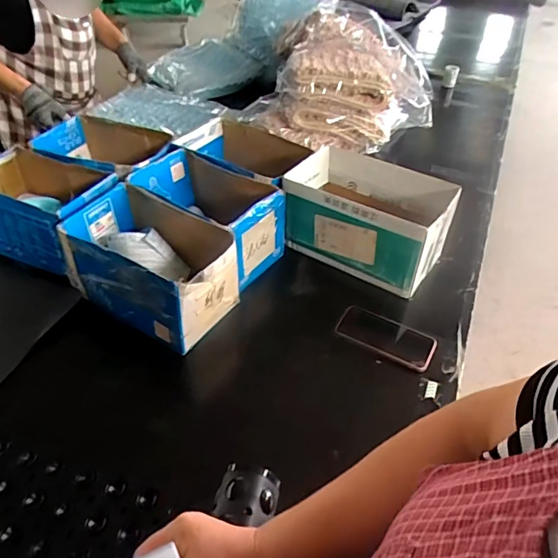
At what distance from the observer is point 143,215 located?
3.015 ft

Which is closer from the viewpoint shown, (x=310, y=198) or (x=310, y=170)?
(x=310, y=198)

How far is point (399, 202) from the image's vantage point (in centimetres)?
99.2

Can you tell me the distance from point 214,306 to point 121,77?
128.9cm

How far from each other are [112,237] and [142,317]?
0.523 ft

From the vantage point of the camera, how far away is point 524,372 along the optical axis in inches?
73.51

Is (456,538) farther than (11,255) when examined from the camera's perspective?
No

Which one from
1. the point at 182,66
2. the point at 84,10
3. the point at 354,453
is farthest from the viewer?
the point at 182,66

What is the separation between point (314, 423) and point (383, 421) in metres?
0.105

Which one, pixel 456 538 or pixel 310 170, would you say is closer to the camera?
pixel 456 538

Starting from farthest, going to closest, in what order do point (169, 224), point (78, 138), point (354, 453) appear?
point (78, 138) > point (169, 224) > point (354, 453)

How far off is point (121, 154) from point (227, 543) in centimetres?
102.2

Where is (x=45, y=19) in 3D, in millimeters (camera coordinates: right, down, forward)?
(-666, -743, 1330)

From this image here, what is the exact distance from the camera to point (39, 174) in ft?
3.330

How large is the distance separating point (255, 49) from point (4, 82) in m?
0.912

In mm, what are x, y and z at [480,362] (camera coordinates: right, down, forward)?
(799, 330, 1840)

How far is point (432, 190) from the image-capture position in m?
0.915

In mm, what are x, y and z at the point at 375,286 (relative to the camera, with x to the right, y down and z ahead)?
(189, 16, 911)

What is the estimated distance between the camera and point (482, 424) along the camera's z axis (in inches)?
14.70

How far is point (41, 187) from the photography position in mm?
1029

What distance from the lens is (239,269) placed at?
83.6cm

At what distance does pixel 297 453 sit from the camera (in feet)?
2.144

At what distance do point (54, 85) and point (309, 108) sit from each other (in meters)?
0.816
